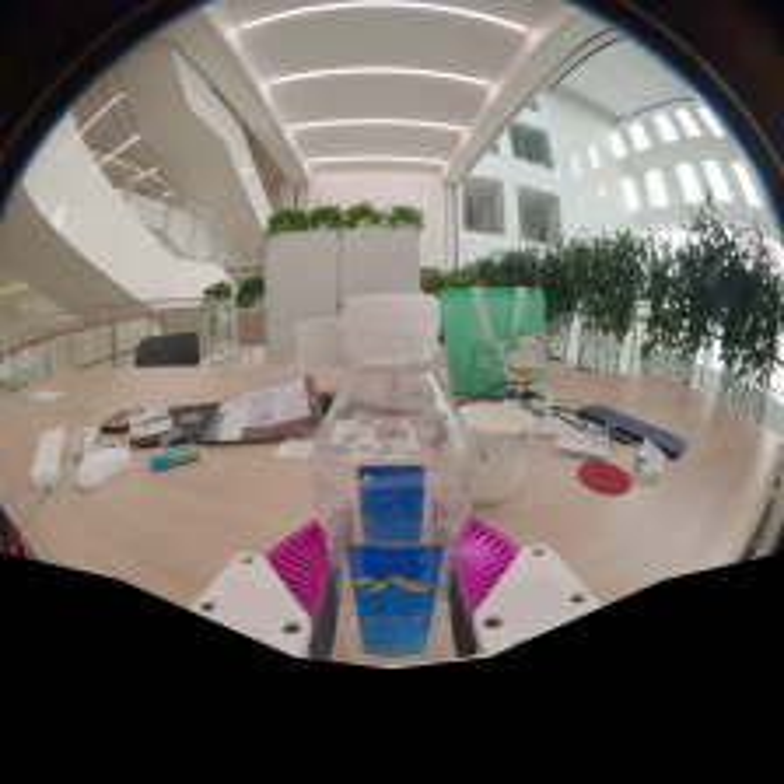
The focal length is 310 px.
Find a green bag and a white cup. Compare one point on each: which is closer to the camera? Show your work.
Green bag: at (491, 337), depth ~ 66.3 cm
White cup: at (498, 432), depth ~ 27.9 cm
Compare the depths: 27.9 < 66.3
Answer: white cup
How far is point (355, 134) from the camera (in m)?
5.075
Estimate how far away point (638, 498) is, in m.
0.278
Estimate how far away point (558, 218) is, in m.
5.413
